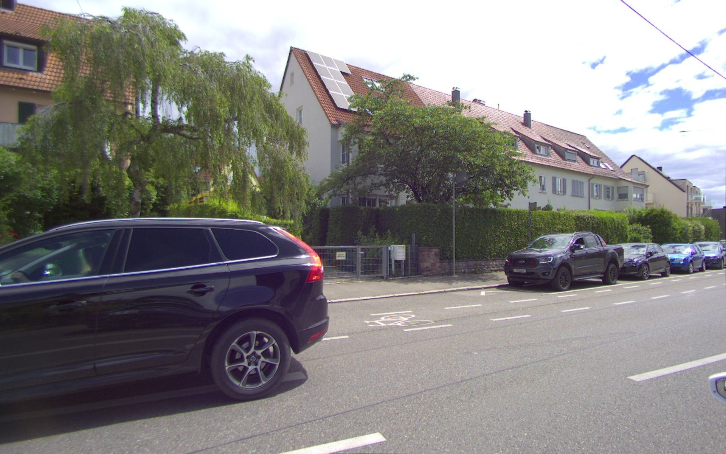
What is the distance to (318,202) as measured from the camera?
18.7 metres

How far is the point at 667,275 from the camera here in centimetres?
1489

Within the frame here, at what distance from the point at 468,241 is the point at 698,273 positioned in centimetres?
1040

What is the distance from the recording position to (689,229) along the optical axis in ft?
98.9

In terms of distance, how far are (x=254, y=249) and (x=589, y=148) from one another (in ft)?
169

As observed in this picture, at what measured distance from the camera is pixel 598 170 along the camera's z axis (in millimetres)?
39571

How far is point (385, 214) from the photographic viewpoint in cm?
1567

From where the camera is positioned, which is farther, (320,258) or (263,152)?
(263,152)

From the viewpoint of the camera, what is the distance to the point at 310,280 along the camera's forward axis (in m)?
3.81

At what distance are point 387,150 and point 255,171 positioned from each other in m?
5.76

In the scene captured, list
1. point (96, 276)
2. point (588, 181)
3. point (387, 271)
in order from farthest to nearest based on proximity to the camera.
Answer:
point (588, 181), point (387, 271), point (96, 276)

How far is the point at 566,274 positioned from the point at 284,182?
920 centimetres

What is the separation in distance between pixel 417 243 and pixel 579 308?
21.3 feet

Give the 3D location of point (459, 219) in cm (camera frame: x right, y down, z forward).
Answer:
(379, -41, 1500)

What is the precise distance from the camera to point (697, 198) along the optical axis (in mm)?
52564

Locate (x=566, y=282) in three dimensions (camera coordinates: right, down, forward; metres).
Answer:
(6.87, 1.75, 12.75)

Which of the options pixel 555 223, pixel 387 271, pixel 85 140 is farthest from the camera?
pixel 555 223

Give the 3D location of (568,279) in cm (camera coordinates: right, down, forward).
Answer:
(756, 178, 1387)

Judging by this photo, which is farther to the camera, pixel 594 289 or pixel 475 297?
pixel 594 289

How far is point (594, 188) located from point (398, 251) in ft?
117

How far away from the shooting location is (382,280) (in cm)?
1177

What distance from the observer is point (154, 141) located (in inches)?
358
